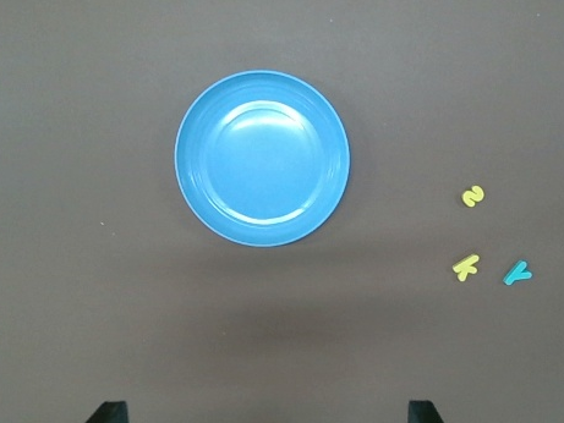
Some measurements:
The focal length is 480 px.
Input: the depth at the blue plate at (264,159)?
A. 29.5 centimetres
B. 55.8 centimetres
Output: B
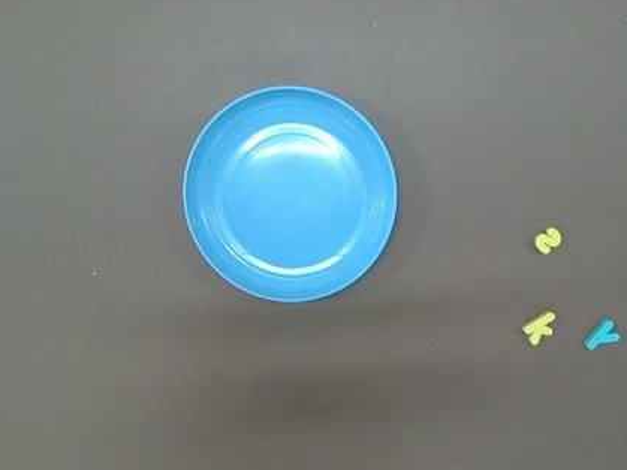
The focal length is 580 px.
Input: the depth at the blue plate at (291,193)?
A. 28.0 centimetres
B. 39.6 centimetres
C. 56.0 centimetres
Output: C
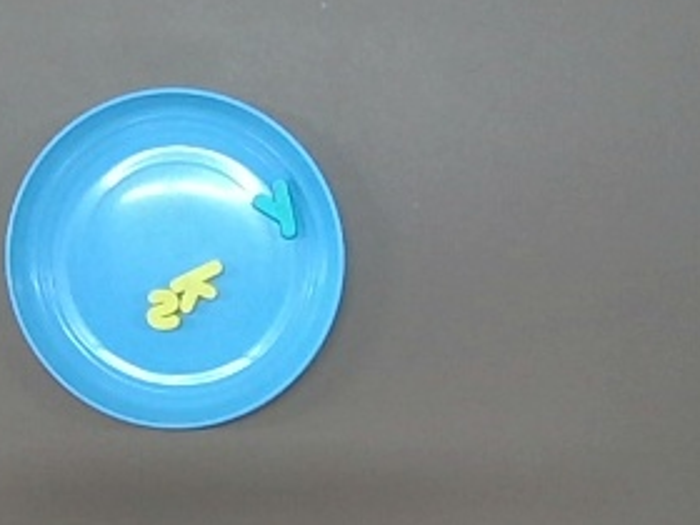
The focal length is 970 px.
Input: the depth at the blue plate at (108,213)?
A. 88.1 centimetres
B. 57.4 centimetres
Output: B
